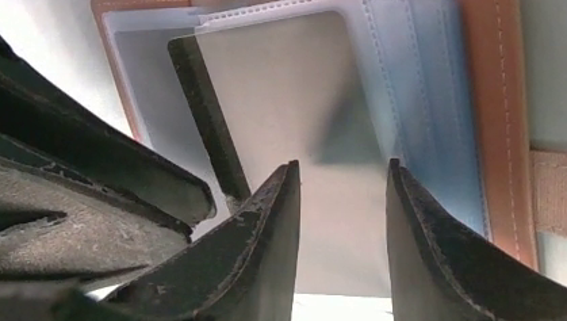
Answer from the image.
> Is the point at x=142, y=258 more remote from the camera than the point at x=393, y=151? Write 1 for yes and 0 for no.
1
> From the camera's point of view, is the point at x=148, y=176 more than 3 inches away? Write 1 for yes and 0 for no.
1
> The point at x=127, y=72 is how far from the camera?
Approximately 8.4 inches
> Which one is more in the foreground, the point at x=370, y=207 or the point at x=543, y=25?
The point at x=543, y=25
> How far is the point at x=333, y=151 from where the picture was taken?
Approximately 6.3 inches
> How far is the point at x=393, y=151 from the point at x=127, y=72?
Approximately 4.3 inches
